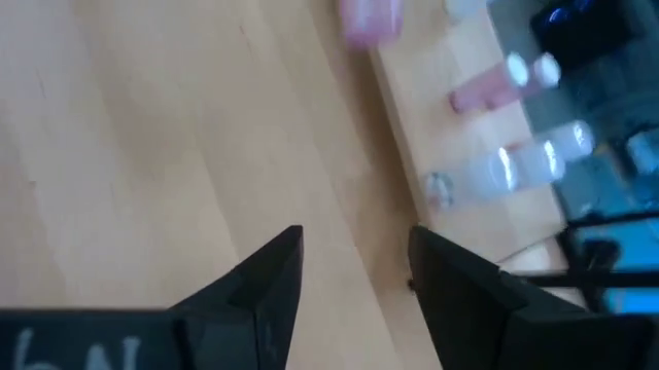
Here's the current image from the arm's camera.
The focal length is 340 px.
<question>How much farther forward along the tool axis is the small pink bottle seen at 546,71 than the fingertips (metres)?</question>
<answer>0.215 metres</answer>
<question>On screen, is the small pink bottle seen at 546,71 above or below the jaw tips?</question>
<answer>above</answer>
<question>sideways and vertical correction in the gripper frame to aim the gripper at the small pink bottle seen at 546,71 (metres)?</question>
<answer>right: 0.182 metres, then up: 0.046 metres</answer>
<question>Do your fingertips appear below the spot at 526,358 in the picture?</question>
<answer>no</answer>
